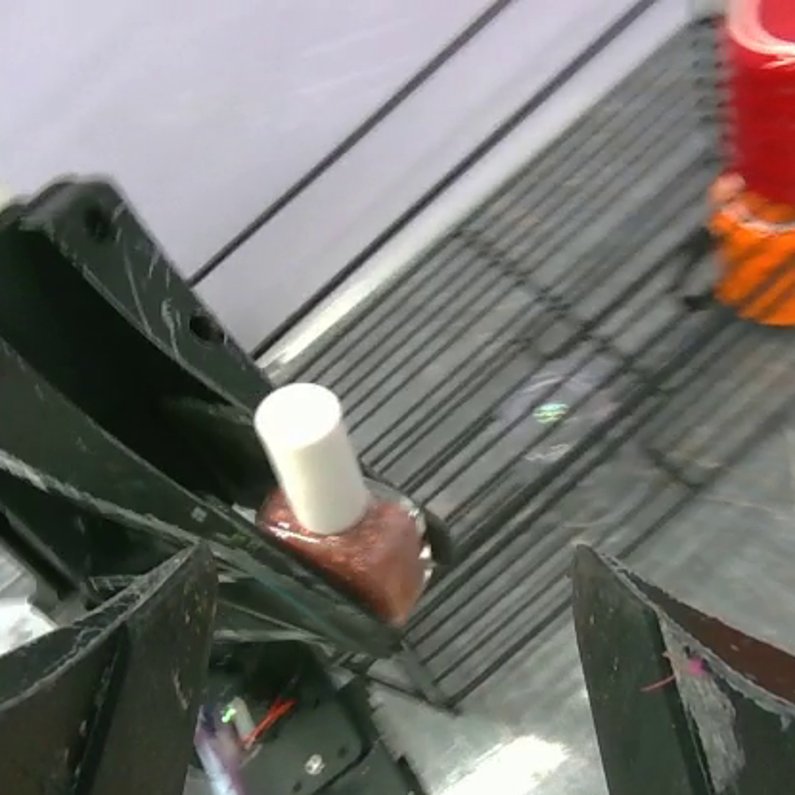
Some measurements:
The correct sideways move for the gripper to avoid the white cap at pixel (299,416) is to the right.
From the nail polish bottle at pixel (359,535), the spot where the white cap at pixel (299,416) is lies, in the camera's frame, 1.0cm left, 2.5cm up and 2.0cm back.
